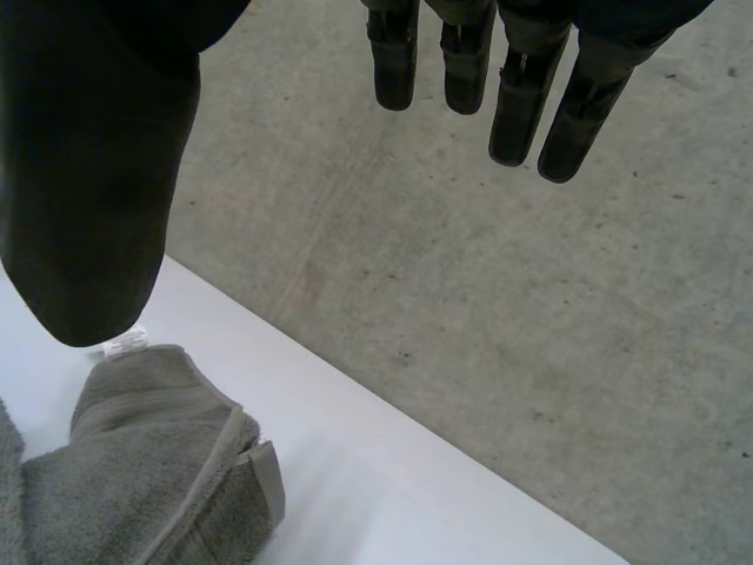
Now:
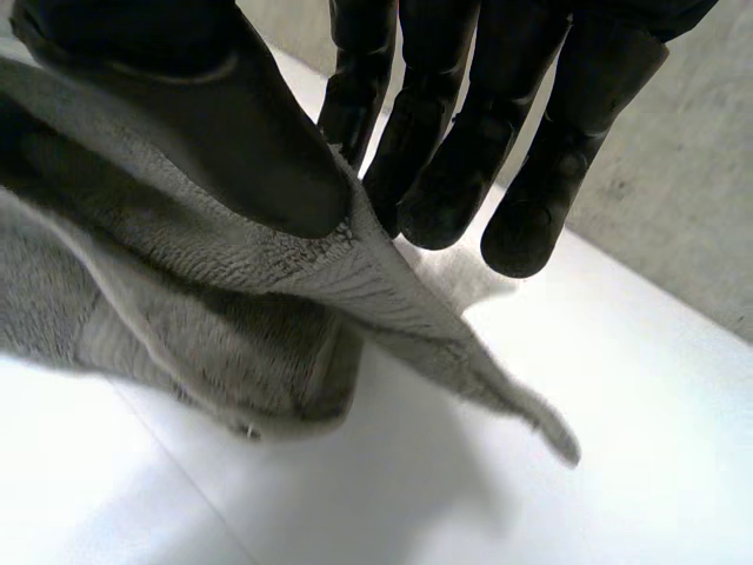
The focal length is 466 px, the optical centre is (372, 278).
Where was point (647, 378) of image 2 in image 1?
[425, 533]
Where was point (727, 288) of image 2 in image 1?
[484, 435]
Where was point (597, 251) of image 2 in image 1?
[391, 409]
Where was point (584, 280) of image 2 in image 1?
[379, 444]
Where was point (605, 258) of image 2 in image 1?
[397, 416]
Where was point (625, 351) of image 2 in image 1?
[409, 511]
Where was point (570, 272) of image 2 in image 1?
[368, 438]
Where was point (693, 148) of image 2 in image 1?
[451, 331]
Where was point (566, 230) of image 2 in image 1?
[367, 390]
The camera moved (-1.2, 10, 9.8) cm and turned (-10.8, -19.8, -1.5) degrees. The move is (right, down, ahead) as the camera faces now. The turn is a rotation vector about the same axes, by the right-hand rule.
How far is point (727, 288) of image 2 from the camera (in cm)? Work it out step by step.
Same point in image 1: (484, 435)
Lens distortion: small
With the camera's turn undone = (484, 435) rotated by (10.8, 19.8, 1.5) degrees = (664, 363)
Disparity in y = 363 - 288 = 75 px
Pixels from centre = 363 - 278 = 85 px
Depth = (focal length * move down - pixels from centre * move ahead) / disparity = (466 * 10 - 85 * 9.8) / 75 = (4660 - 833) / 75 = 3827 / 75 = 51.0 cm
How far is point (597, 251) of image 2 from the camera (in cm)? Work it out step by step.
Same point in image 1: (391, 409)
Lens distortion: small
With the camera's turn undone = (391, 409) rotated by (10.8, 19.8, 1.5) degrees = (556, 326)
Disparity in y = 326 - 251 = 75 px
Pixels from centre = 326 - 278 = 48 px
Depth = (focal length * move down - pixels from centre * move ahead) / disparity = (466 * 10 - 48 * 9.8) / 75 = (4660 - 470.4) / 75 = 4189.6 / 75 = 55.9 cm
